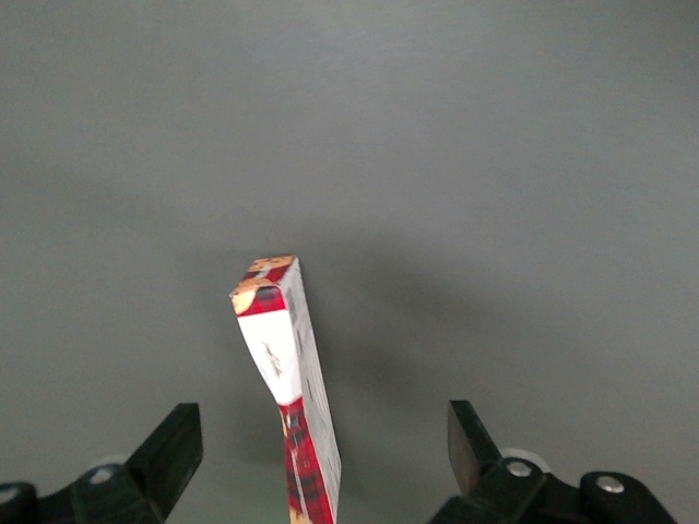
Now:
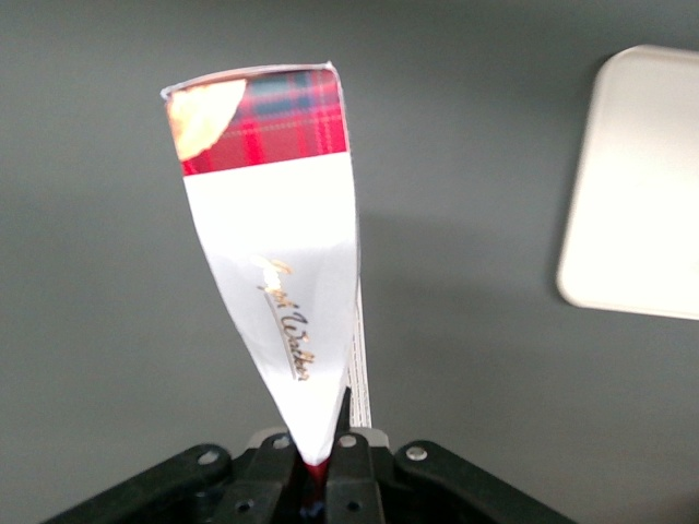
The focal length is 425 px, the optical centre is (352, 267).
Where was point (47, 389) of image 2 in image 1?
[177, 250]
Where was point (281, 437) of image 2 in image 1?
on the gripper
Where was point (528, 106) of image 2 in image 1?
out of view
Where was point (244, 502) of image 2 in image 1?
on the gripper
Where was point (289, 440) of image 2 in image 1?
on the gripper
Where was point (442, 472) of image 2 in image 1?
on the gripper
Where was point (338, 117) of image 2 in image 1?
moved
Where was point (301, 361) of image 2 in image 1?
moved
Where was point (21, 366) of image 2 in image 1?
[156, 214]
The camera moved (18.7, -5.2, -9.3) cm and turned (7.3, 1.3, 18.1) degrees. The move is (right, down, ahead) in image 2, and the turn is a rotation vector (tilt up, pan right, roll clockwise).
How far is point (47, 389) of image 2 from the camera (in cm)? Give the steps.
Same point in image 1: (177, 250)
Lens distortion: small
With the camera's turn undone = (177, 250) rotated by (-7.3, -1.3, -18.1) degrees = (176, 362)
Disparity in x = 176 − 47 = 129 px
Pixels from centre = 176 − 352 = -176 px
Depth = (focal length × move right − pixels from centre × move ahead) ÷ disparity = (425 × 18.7 − (-176) × (-9.3)) ÷ 129 = (7947.5 − 1636.8) ÷ 129 = 6310.7 ÷ 129 = 48.9 cm
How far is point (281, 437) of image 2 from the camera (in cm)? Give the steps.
Same point in image 1: it moves with the camera, so can't triangulate
Estimated depth ≈ 11.8 cm
